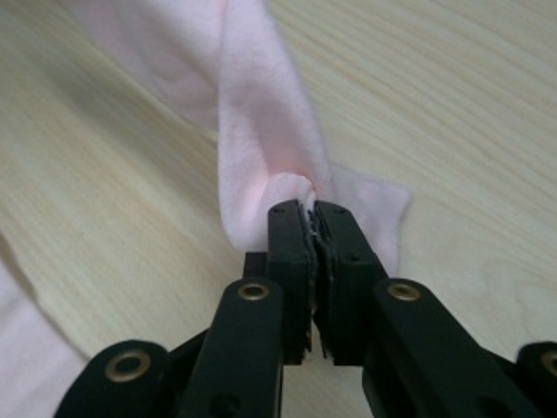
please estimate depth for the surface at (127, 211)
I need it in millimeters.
141 mm
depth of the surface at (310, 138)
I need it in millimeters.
110 mm
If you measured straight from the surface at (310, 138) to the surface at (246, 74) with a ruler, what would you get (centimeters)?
2.6 cm
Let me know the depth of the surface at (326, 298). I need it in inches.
3.0 in
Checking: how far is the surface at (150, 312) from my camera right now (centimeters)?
12.7 cm
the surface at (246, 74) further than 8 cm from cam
yes
